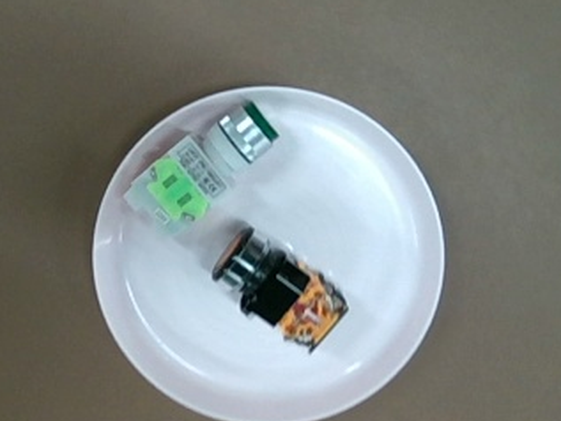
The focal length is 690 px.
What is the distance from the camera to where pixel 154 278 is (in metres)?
0.381

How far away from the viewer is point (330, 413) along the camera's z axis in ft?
1.239

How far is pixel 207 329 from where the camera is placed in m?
0.387

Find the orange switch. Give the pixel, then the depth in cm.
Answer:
[284, 290], 35.4 cm

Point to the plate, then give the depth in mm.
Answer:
(370, 351), 384 mm

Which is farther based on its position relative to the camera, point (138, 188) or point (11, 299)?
point (11, 299)

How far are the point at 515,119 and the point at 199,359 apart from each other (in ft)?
0.695

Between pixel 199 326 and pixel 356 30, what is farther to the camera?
pixel 199 326

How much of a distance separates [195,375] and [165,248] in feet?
0.249

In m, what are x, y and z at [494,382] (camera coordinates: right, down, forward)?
(0.118, 0.097, 0.393)

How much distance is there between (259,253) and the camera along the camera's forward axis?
14.00 inches

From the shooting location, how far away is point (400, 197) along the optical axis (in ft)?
1.213

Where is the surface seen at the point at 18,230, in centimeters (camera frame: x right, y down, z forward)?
(-15.0, 1.1, 37.8)

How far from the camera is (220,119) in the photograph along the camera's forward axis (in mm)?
356

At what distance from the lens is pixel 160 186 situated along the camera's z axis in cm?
34.5

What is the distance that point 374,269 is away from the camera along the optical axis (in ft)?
1.245

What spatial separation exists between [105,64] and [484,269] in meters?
0.231

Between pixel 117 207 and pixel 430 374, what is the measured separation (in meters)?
0.197
